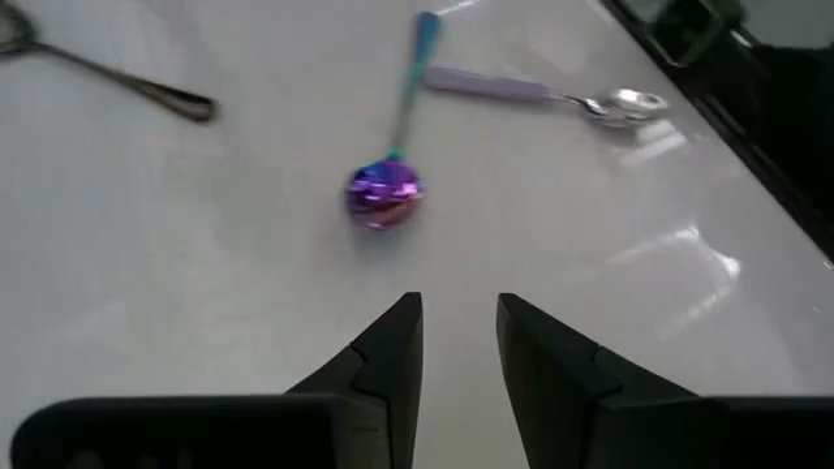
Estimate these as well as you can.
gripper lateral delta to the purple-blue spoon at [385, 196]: Left 30mm.
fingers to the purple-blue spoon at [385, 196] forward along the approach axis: 123mm.
